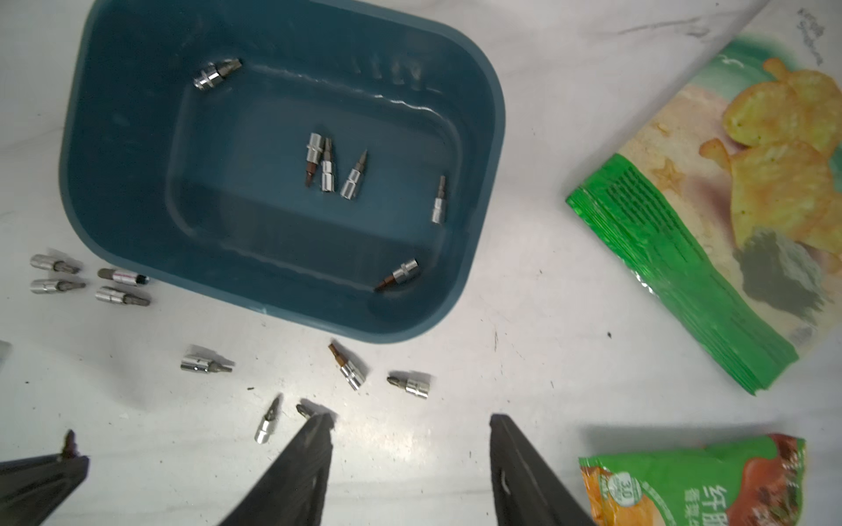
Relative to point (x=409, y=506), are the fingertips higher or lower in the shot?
In the shot, the fingertips appear higher than point (x=409, y=506).

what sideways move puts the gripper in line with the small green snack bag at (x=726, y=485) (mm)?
Relative to the jaws, the side-to-side position of the small green snack bag at (x=726, y=485) is 211 mm right.

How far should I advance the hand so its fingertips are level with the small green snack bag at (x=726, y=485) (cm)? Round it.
In the pointing direction, the distance still to close between the jaws and the small green snack bag at (x=726, y=485) is 5 cm.

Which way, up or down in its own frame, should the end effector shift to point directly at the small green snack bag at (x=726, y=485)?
For pointing at the small green snack bag at (x=726, y=485), the required vertical shift in the tool frame is down.

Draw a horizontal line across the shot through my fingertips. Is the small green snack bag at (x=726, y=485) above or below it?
In the shot, the small green snack bag at (x=726, y=485) is below the fingertips.

